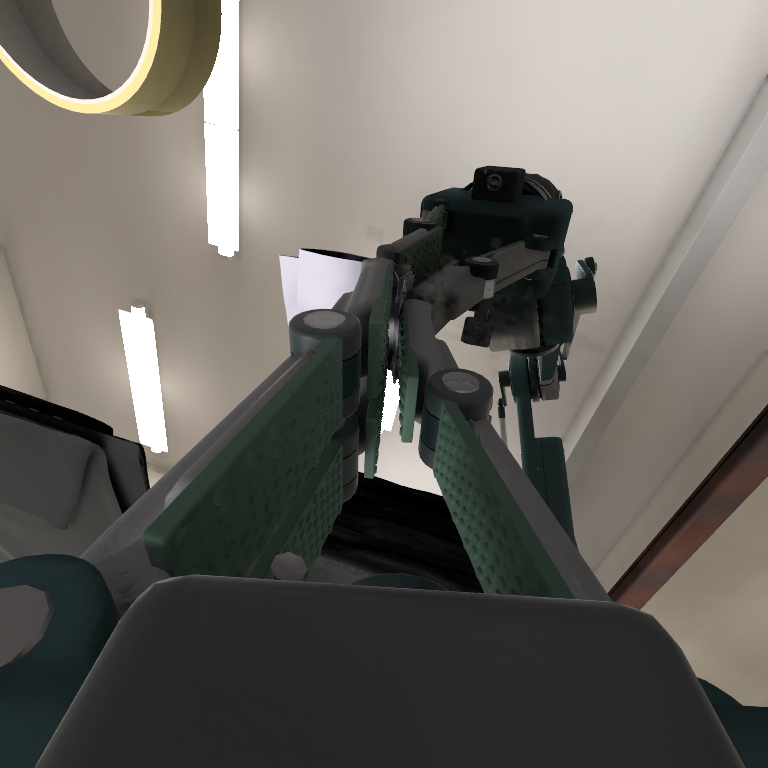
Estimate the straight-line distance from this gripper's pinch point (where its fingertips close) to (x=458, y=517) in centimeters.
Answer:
8.3

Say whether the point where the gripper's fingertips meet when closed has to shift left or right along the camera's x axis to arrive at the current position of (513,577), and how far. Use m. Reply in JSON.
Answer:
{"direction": "right", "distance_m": 0.021}

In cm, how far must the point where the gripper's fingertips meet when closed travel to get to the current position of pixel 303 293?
5.3

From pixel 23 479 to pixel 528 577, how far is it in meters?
0.407

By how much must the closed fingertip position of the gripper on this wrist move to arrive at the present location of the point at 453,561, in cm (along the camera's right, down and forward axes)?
(3.7, 12.1, 7.8)

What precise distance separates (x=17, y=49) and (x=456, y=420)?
221 millimetres

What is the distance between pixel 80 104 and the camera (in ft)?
0.539

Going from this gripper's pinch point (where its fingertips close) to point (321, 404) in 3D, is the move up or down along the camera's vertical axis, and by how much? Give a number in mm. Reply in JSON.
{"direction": "down", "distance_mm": 20}

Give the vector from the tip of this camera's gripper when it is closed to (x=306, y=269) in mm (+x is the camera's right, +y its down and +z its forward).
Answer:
(-39, -36, 17)

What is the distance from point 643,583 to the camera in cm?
23.4

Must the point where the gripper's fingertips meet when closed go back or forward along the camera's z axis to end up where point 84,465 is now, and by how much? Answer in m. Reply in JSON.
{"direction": "forward", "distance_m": 0.125}

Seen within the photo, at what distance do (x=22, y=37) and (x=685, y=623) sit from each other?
1757mm

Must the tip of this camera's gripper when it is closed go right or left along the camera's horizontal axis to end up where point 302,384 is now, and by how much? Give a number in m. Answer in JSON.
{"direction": "left", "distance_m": 0.021}

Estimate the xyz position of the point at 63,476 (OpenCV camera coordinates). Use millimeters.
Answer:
(-237, 69, 315)

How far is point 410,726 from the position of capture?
1.9cm

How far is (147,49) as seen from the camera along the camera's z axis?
14.9 centimetres

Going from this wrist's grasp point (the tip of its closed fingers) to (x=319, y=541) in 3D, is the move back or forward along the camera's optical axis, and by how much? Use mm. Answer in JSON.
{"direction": "back", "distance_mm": 56}

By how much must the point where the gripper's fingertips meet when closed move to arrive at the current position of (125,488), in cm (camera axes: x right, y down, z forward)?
(-19.5, 9.3, 13.9)

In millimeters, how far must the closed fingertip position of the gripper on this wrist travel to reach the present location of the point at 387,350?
21

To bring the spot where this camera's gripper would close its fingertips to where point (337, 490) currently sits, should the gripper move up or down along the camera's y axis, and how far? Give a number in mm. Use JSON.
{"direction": "down", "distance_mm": 48}
